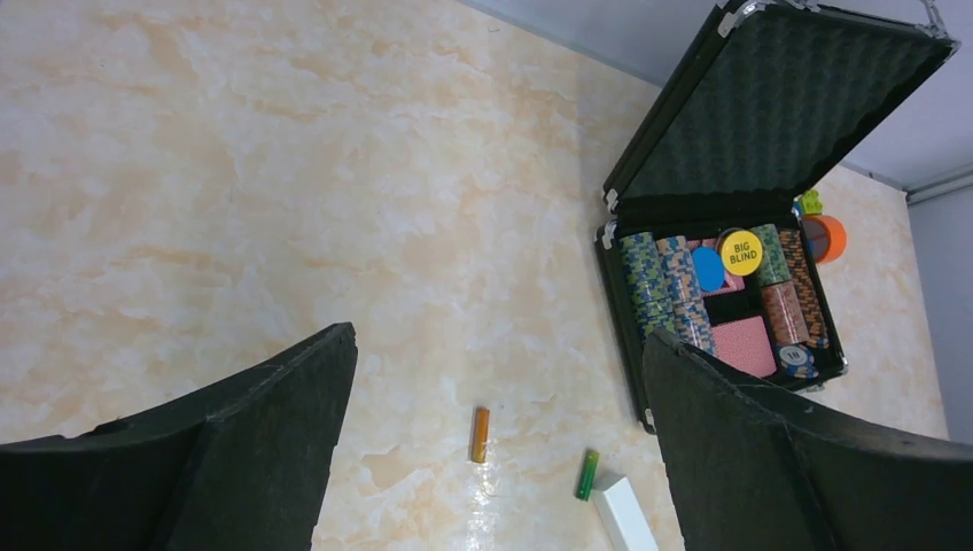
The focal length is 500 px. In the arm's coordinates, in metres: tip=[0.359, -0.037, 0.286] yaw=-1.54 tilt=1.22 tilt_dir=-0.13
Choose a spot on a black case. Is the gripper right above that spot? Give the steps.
Black case: at (795, 74)
Where the gripper would land: (354, 401)
Error right in the picture ≈ 0.314 m
Error up in the picture ≈ 0.269 m
Picture right, in the arm's axes = (cos(yaw), sin(yaw)) = (cos(-1.54), sin(-1.54)) = (0.031, -1.000)
Picture up, in the arm's axes = (-sin(yaw), cos(yaw)) = (1.000, 0.031)
Move = error right × picture right + error up × picture up = 0.314 × (0.031, -1.000) + 0.269 × (1.000, 0.031) = (0.279, -0.306) m
Goal = tip + move = (0.359, -0.037) + (0.279, -0.306) = (0.638, -0.343) m
Length of the move = √(0.279² + (-0.306)²) = 0.414 m
Lined up (within 0.02 m)? 0.414 ≥ 0.02, so no
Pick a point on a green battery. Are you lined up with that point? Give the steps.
Green battery: at (592, 456)
Where the gripper would land: (354, 401)
Error right in the picture ≈ 0.214 m
Error up in the picture ≈ -0.042 m
Picture right, in the arm's axes = (cos(yaw), sin(yaw)) = (cos(-1.54), sin(-1.54)) = (0.031, -1.000)
Picture up, in the arm's axes = (-sin(yaw), cos(yaw)) = (1.000, 0.031)
Move = error right × picture right + error up × picture up = 0.214 × (0.031, -1.000) + (-0.042) × (1.000, 0.031) = (-0.035, -0.215) m
Goal = tip + move = (0.359, -0.037) + (-0.035, -0.215) = (0.324, -0.252) m
Length of the move = √((-0.035)² + (-0.215)²) = 0.218 m
Lined up (within 0.02 m)? 0.218 ≥ 0.02, so no
